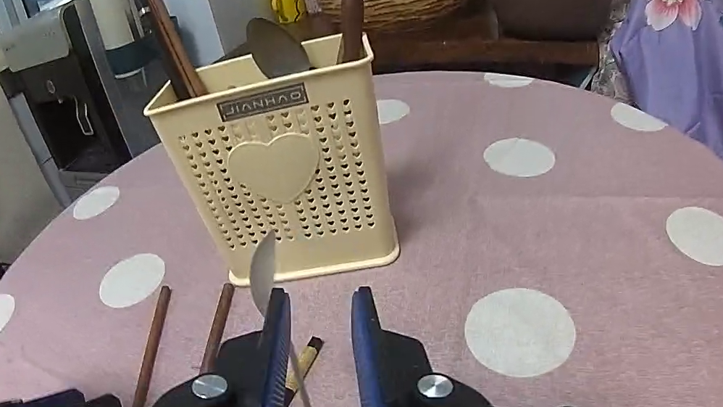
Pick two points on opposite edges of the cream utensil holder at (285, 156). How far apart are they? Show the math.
Actual span ~ 16.1 cm
Edges: (255, 64), (290, 279)
Span in the image = sqrt((290 - 255)**2 + (279 - 64)**2) = 218 px
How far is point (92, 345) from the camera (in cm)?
31.4
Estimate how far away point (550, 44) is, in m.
0.640
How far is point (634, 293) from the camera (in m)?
0.236
